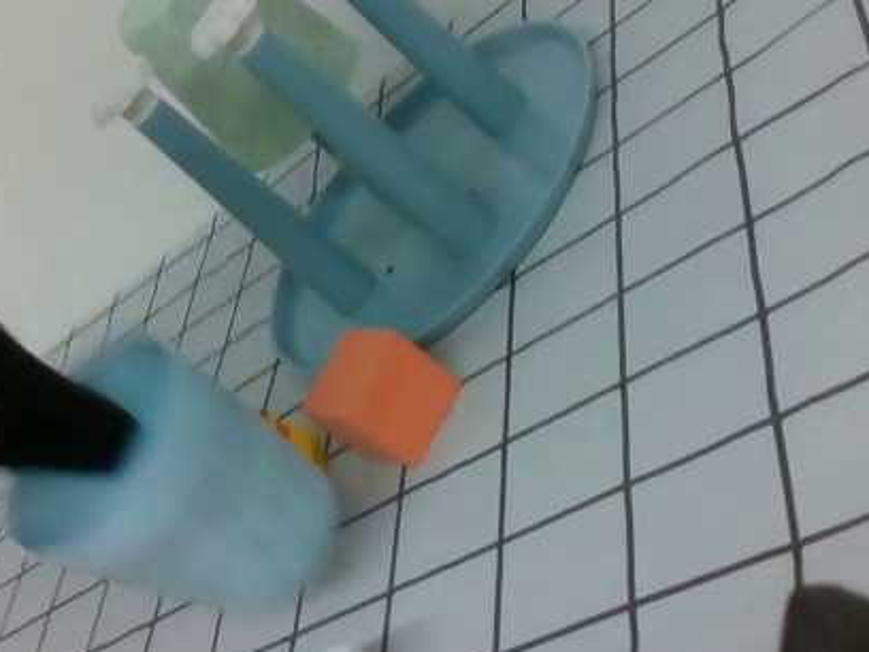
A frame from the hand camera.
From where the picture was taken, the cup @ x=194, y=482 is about 34.7 cm away.
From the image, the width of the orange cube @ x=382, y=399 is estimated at 4.4 cm.
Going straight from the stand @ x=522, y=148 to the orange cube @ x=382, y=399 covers 12.5 cm.
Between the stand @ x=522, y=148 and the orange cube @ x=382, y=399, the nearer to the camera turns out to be the orange cube.
